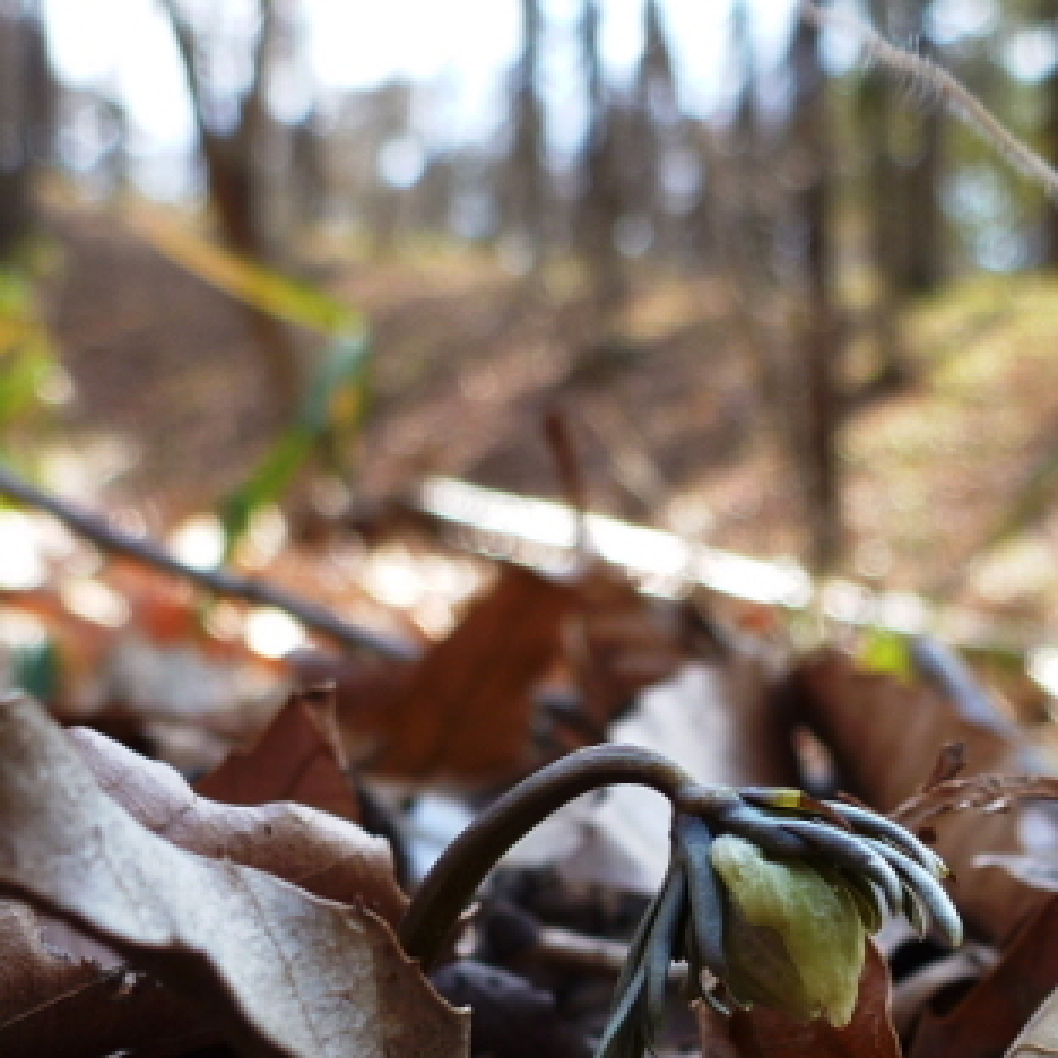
Q: Please report the distance between the lens and the dry brown leaf at (249, 829).
A. 6 cm
B. 8 cm
C. 12 cm
D. 18 cm
A: C
Q: Report the depth value at the pale green flower bud.
A. 5 cm
B. 42 cm
C. 21 cm
D. 11 cm
A: D
Q: What's the range from the camera to the curved plant stem?
A. 19 cm
B. 12 cm
A: B
Q: distance camera the green seedling sprout
A. 20 cm
B. 38 cm
C. 6 cm
D. 11 cm
A: D
